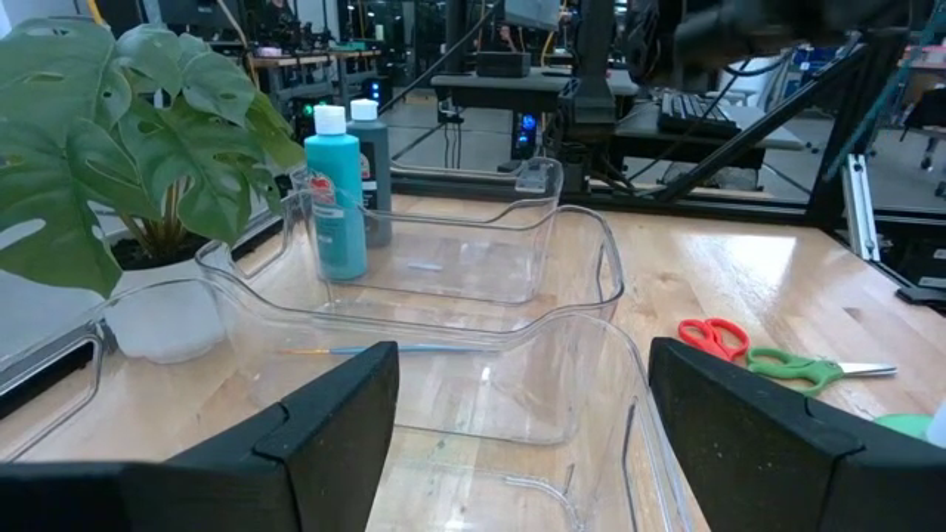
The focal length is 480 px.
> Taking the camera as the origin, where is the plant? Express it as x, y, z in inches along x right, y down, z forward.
-6.6, -2.4, 10.2
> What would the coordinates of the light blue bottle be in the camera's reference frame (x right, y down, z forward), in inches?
-5.1, -4.1, 17.0
